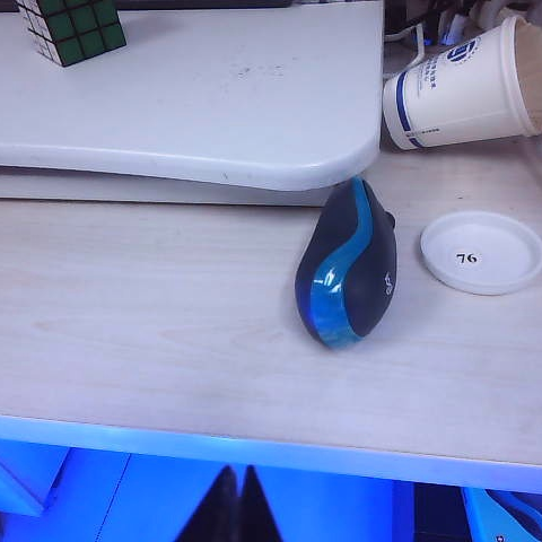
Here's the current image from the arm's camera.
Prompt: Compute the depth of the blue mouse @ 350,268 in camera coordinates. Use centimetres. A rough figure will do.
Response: 23 cm

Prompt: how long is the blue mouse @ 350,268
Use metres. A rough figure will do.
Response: 0.08 m

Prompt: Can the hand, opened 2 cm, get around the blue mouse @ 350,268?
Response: no

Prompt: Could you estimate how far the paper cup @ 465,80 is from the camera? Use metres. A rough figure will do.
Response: 0.33 m

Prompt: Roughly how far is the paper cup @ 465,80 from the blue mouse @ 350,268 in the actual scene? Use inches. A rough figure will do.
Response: 7 in

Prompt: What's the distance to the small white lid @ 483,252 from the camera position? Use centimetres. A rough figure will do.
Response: 30 cm

